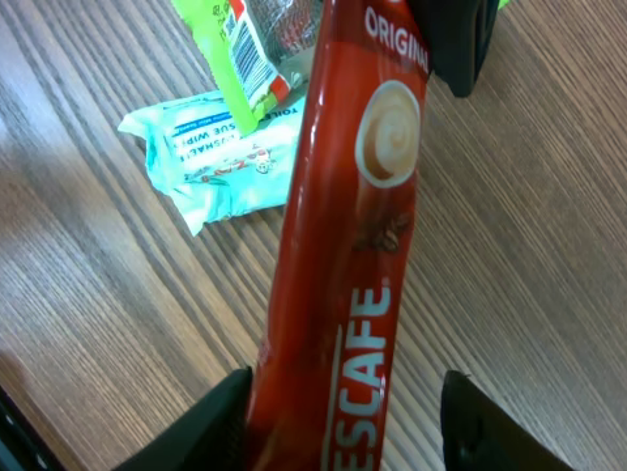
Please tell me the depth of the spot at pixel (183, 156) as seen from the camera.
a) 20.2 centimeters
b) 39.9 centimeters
a
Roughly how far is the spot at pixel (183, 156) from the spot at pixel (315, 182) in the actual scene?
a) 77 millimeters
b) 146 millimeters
b
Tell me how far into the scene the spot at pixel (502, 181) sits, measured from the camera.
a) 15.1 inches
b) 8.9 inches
b
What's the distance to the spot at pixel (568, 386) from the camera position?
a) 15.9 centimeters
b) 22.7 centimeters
b
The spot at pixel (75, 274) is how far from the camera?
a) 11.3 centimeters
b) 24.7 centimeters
b
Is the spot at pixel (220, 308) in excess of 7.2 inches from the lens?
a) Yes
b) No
a
